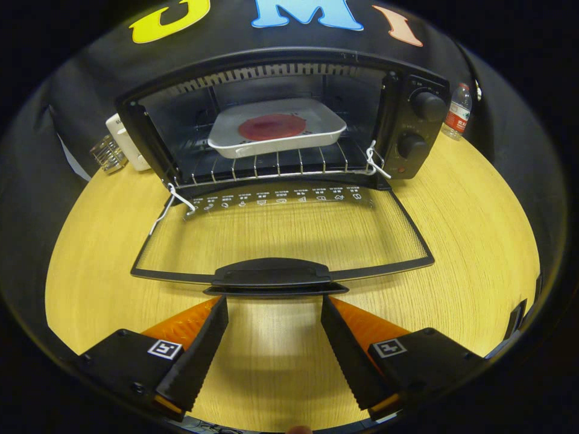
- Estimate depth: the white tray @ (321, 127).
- ~20.9 centimetres
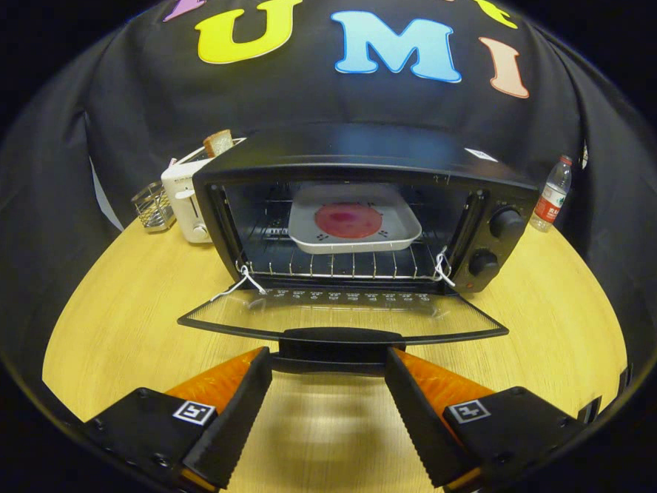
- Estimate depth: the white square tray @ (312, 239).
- ~26.4 centimetres
